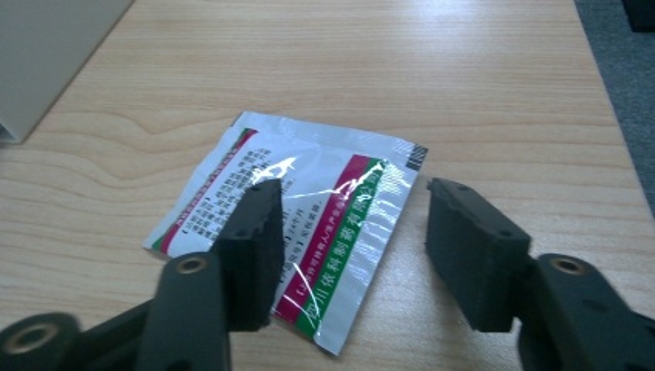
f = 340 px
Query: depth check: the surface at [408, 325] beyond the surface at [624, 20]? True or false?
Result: false
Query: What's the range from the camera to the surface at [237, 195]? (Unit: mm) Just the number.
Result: 119
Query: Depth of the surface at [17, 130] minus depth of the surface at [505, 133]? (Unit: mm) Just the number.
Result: 33
